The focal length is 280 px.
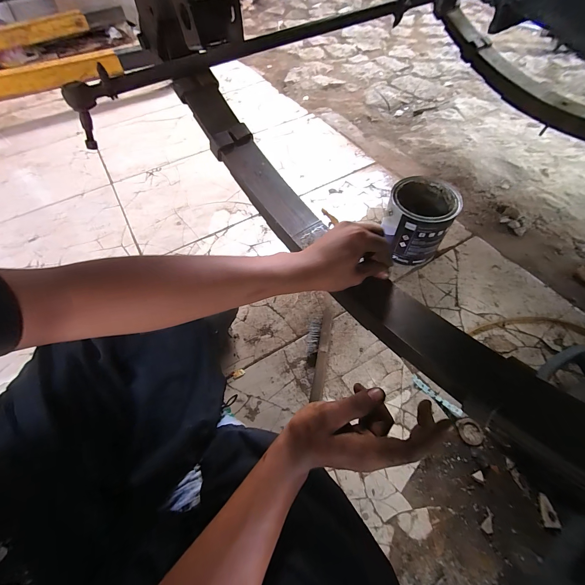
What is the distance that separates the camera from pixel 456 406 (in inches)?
20.48

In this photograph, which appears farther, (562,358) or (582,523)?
(562,358)

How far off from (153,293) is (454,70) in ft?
4.923

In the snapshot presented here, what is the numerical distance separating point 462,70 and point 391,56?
0.312m

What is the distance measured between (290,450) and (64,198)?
99.9cm

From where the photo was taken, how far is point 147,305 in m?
0.298

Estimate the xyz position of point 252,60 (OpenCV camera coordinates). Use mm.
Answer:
(-190, -1098, 1335)

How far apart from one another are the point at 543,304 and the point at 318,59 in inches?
52.54

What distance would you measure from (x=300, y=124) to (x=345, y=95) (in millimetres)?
273

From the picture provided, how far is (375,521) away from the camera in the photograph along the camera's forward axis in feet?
1.459

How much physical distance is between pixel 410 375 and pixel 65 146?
1.295m

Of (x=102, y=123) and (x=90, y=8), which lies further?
(x=90, y=8)

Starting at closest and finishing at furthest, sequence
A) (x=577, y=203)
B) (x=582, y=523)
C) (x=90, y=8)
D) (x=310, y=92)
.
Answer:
(x=582, y=523) < (x=577, y=203) < (x=310, y=92) < (x=90, y=8)

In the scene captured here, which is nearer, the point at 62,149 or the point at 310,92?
the point at 62,149

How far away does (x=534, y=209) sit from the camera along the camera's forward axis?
73.8 centimetres

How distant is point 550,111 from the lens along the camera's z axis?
24.53 inches

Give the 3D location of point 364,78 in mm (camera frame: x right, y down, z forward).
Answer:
(302, -904, 1191)

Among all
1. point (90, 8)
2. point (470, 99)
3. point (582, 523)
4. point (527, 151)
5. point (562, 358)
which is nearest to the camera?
point (582, 523)

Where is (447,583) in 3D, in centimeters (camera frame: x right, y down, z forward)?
(22.3, 41.8, 40.5)

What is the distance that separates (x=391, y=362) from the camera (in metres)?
0.578

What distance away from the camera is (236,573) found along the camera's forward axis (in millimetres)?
249

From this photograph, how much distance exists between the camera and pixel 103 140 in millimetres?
1015

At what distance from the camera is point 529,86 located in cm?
63.6
